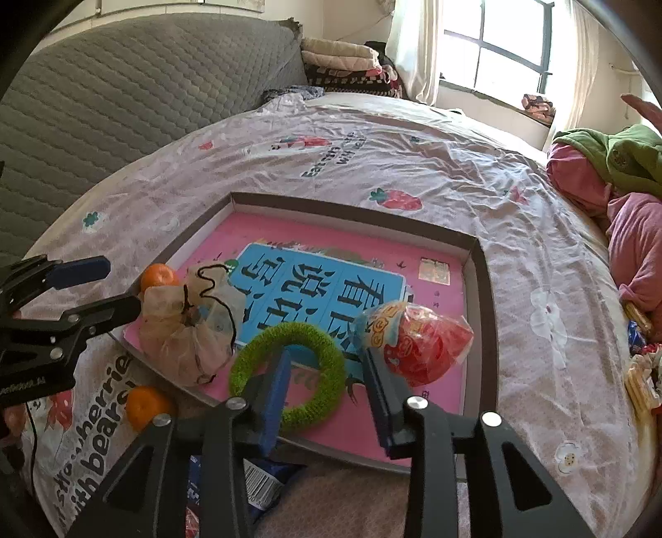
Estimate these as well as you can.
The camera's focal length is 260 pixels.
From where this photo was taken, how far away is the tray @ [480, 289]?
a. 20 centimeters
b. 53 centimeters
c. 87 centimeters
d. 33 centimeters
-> a
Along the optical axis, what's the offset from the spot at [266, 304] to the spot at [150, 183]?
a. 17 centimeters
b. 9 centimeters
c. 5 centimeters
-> a
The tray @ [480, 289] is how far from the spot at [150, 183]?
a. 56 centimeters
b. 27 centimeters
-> a
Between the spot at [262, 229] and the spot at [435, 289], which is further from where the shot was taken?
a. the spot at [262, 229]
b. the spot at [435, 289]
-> a
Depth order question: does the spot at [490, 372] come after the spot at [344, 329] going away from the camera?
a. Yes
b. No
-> b
